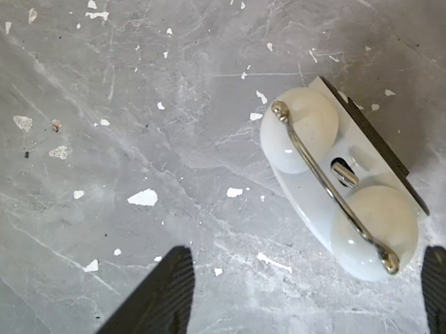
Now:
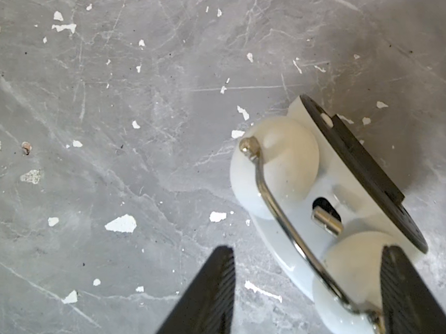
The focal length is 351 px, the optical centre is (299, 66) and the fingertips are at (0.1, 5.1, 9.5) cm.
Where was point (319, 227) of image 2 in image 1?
[338, 179]
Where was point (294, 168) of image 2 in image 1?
[317, 129]
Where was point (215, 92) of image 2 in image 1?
[236, 78]
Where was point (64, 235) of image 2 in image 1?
[88, 207]
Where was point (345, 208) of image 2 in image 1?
[359, 167]
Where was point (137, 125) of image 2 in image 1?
[161, 106]
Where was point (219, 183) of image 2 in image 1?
[238, 161]
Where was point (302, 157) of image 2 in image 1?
[324, 121]
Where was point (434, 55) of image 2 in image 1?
[439, 48]
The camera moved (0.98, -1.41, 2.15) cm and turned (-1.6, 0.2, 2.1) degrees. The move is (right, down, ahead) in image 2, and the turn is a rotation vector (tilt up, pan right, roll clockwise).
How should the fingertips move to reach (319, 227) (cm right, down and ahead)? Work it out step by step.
Match in image 1: (338, 179)
Lens distortion: small
With the camera's turn undone = (338, 179) rotated by (1.6, -0.2, -2.1) degrees = (340, 167)
Parallax in y = 167 - 227 = -60 px
Pixels from centre = 167 - 66 = 101 px
Depth = (focal length · move down - pixels from centre · move ahead) / parallax = (351 · (-1.41) - 101 · 2.15) / (-60) = (-494.91 - 217.15) / (-60) = -712.06 / (-60) = 11.9 cm
Right of the camera ≈ 0.7 cm
Down from the camera ≈ 5.1 cm
From the fingertips = (right, down, depth) - fingertips = (0.7, 5.1, 11.9) - (0.1, 5.1, 9.5) = (0.6, 0.0, 2.4) cm
Between the fingers? no
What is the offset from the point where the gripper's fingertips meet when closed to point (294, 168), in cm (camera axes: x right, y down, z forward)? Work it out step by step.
Match in image 1: (317, 129)
Lens distortion: small
With the camera's turn undone = (317, 129) rotated by (1.6, -0.2, -2.1) degrees = (318, 118)
Parallax in y = 118 - 168 = -50 px
Pixels from centre = 118 - 66 = 52 px
Depth = (focal length · move down - pixels from centre · move ahead) / parallax = (351 · (-1.41) - 52 · 2.15) / (-50) = (-494.91 - 111.8) / (-50) = -606.71 / (-50) = 12.1 cm
Right of the camera ≈ -0.2 cm
Down from the camera ≈ 3.3 cm
From the fingertips = (right, down, depth) - fingertips = (-0.2, 3.3, 12.1) - (0.1, 5.1, 9.5) = (-0.3, -1.8, 2.6) cm
Between the fingers? no
